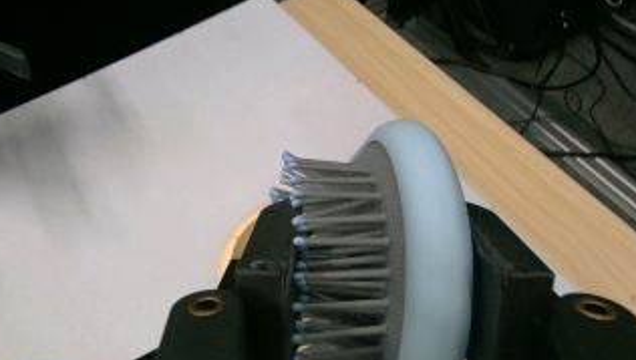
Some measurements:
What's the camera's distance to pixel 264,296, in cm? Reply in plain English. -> The camera is separated from pixel 264,296 by 7.1 cm.
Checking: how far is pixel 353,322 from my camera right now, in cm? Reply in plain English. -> The camera is separated from pixel 353,322 by 8.6 cm.
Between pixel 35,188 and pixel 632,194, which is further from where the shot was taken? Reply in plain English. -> For pixel 632,194 versus pixel 35,188, the deeper object is pixel 632,194.
